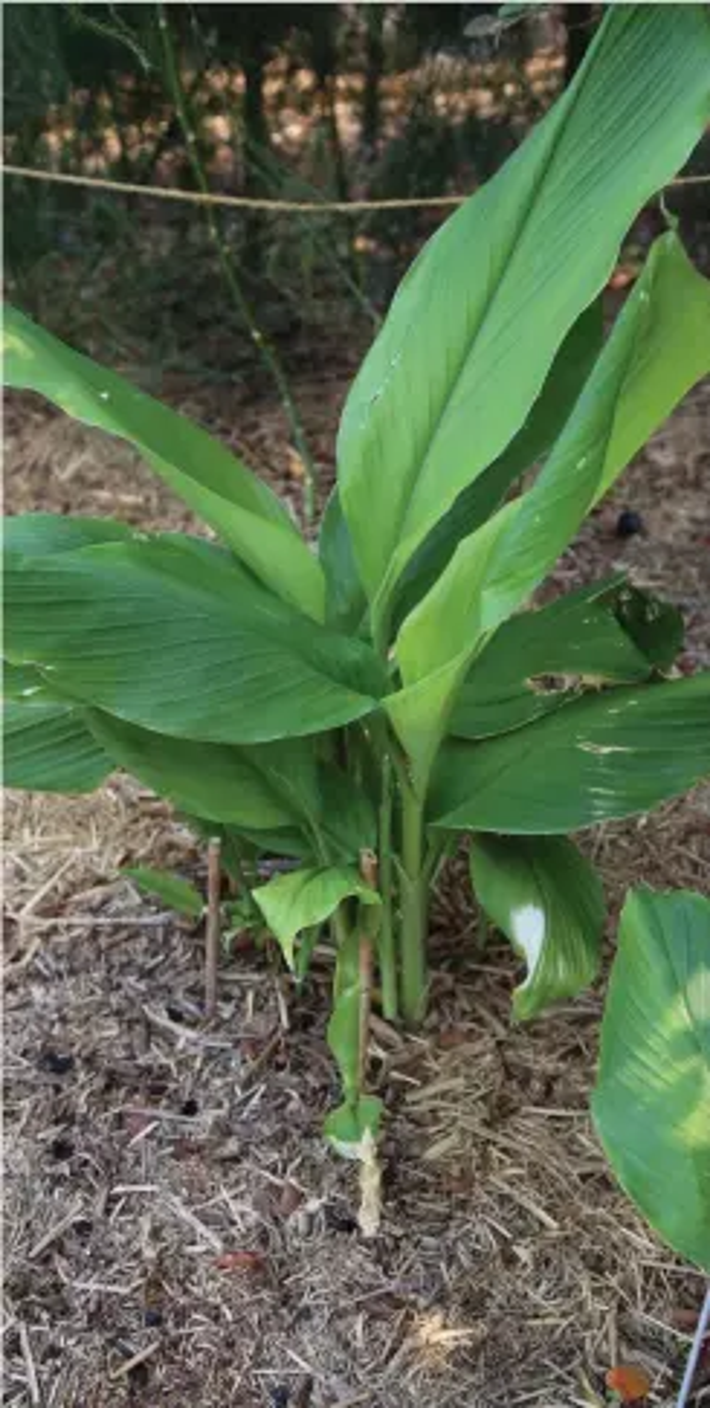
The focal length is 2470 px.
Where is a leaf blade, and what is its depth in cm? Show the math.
Pixel: (543, 914)
Endpoints: (517, 838), (569, 995)
Size in the image = sqrt((569 - 517)^2 + (995 - 838)^2) = 165 px
Actual size: about 11.4 cm
Depth = focal length * actual size / size in the image = 2470 * 11.4 / 165 = 170.7 cm
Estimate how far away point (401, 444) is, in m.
1.702
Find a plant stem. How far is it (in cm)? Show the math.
Pixel: (386, 905)
Endpoints: (383, 757), (389, 1021)
Size in the image = sqrt((389 - 383)^2 + (1021 - 757)^2) = 264 px
Actual size: about 19.6 cm
Depth = focal length * actual size / size in the image = 2470 * 19.6 / 264 = 183.4 cm
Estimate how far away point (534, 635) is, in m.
1.824
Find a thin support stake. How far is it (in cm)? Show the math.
Pixel: (213, 922)
Endpoints: (210, 1021), (215, 838)
Size in the image = sqrt((215 - 210)^2 + (1021 - 838)^2) = 183 px
Actual size: about 13.8 cm
Depth = focal length * actual size / size in the image = 2470 * 13.8 / 183 = 186.3 cm
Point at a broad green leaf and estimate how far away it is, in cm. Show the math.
Pixel: (508, 462)
Endpoints: (395, 624), (601, 299)
Size in the image = sqrt((601 - 395)^2 + (624 - 299)^2) = 385 px
Actual size: about 27.7 cm
Depth = focal length * actual size / size in the image = 2470 * 27.7 / 385 = 177.7 cm
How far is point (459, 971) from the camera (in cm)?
191.7
